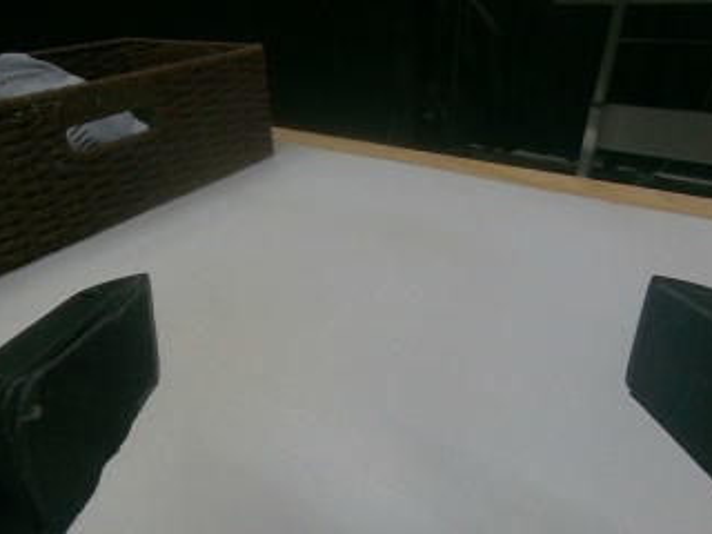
Give me the range from the camera to the point at (7, 192). (Unit: centimeters)
Answer: about 34.6 centimeters
Give me the range from the camera to the point at (348, 265). (Unit: centimeters)
Answer: about 35.4 centimeters
Give me the range from the camera to the point at (125, 506). (Unit: centimeters)
Answer: about 20.0 centimeters
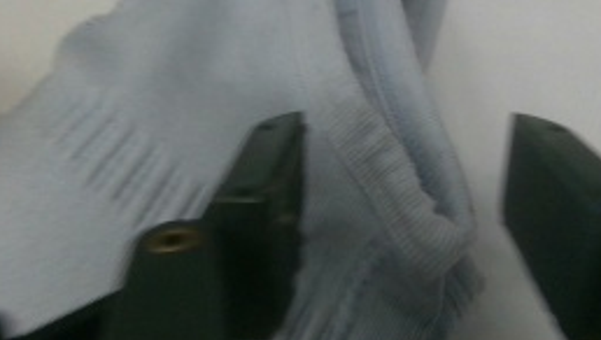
Give me the range from the camera to the point at (525, 338). (Unit: centimeters)
Answer: about 14.5 centimeters
Give me the range from the camera to the point at (408, 192). (Unit: centimeters)
Answer: about 11.2 centimeters
Give me the range from the camera to the point at (327, 264). (Unit: centimeters)
Answer: about 11.1 centimeters
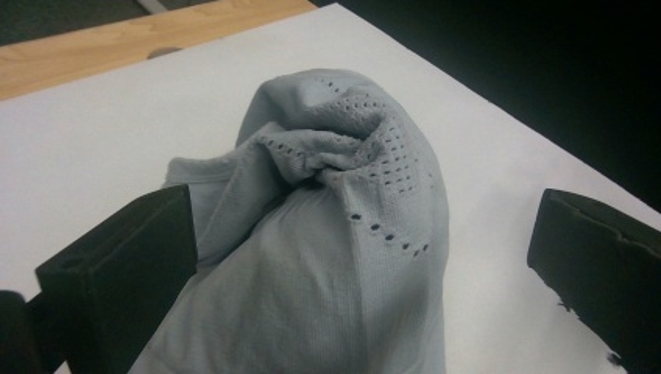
Give me the range from the camera to the point at (45, 181). (Unit: centimeters)
Answer: about 21.9 centimeters
Give me the range from the camera to the point at (178, 248). (Unit: centimeters)
Answer: about 8.0 centimeters
Give me the range from the camera to the point at (491, 289). (Unit: centimeters)
Answer: about 25.3 centimeters
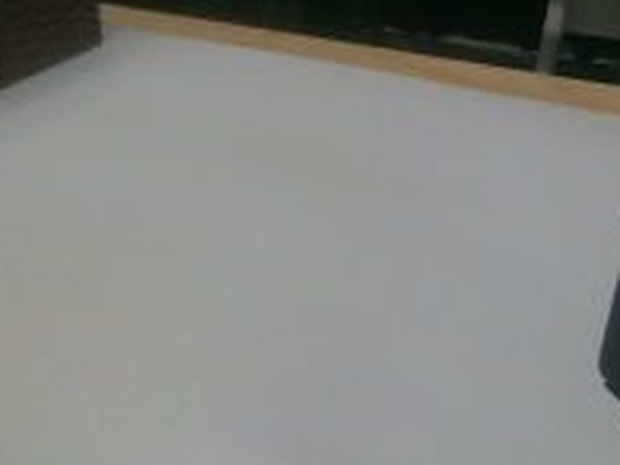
Give me the range from the camera to the point at (52, 202). (Unit: centimeters)
Answer: about 34.5 centimeters
Give me the range from the camera to the point at (602, 7). (Unit: centimeters)
Answer: about 169.4 centimeters
Give me the range from the camera to the point at (335, 300). (Unit: centimeters)
Answer: about 29.0 centimeters
